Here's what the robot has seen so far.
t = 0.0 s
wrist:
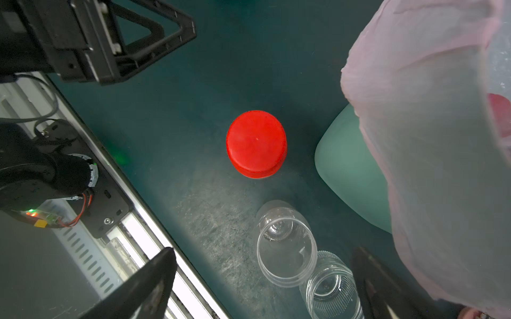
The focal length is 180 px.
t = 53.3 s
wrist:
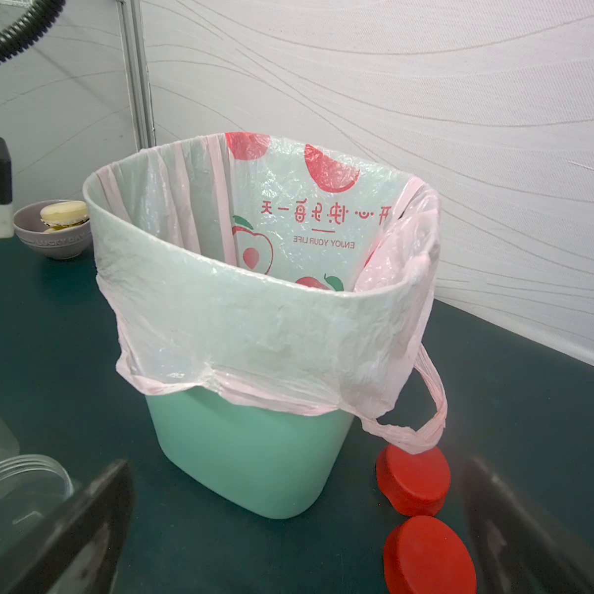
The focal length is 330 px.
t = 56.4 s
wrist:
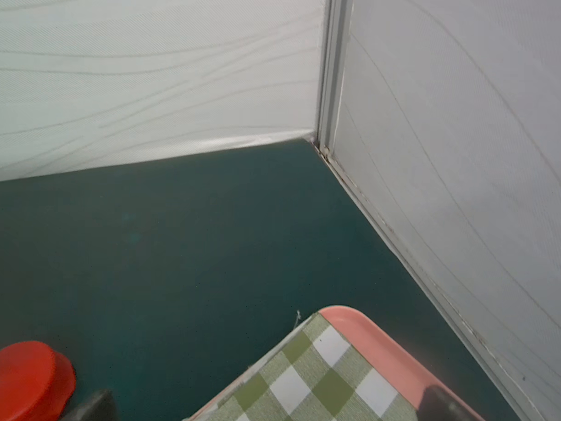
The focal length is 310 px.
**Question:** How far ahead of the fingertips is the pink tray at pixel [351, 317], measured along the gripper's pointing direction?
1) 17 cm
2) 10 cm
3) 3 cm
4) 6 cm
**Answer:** 1

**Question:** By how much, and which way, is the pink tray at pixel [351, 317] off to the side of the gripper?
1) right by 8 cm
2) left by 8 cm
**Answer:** 1

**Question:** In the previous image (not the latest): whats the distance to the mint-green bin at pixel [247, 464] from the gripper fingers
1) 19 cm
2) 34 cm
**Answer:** 1

